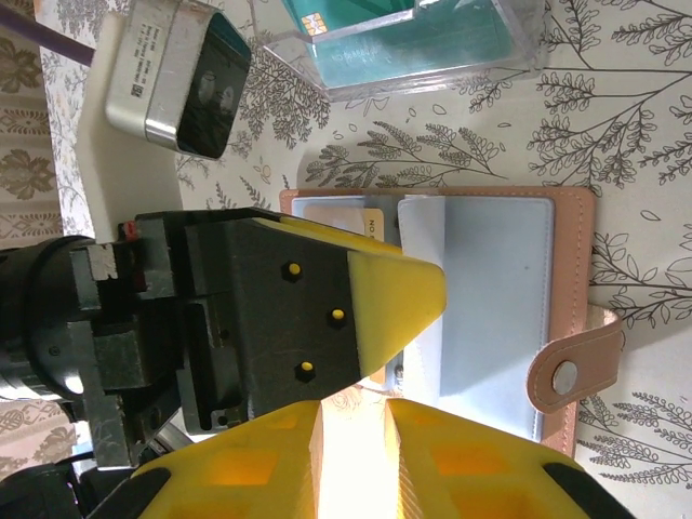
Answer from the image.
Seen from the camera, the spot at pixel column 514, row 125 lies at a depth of 6.2 inches.
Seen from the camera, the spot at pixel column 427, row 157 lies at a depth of 7.2 inches.
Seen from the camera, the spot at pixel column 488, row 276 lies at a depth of 6.7 inches.
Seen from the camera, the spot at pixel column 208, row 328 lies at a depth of 4.7 inches.
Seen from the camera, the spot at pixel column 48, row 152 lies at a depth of 23.1 inches.
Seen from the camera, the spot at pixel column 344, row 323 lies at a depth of 4.5 inches.
